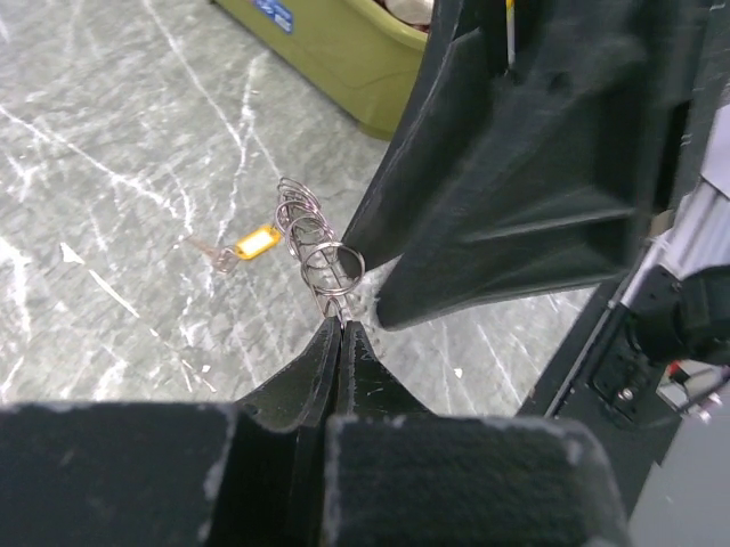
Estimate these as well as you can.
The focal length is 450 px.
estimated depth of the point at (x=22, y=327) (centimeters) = 37.4
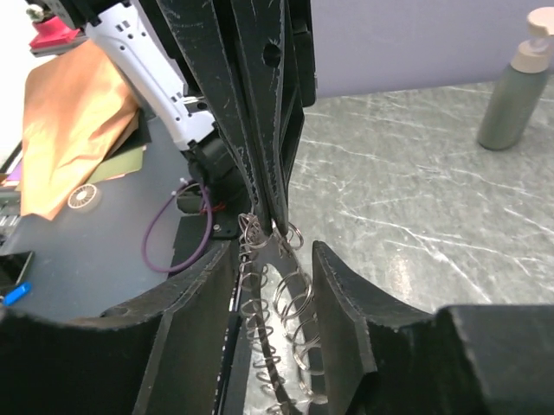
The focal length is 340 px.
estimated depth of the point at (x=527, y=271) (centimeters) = 45.2
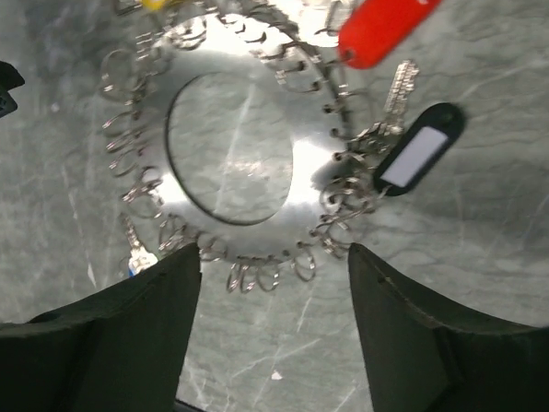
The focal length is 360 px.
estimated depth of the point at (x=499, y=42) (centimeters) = 13.4
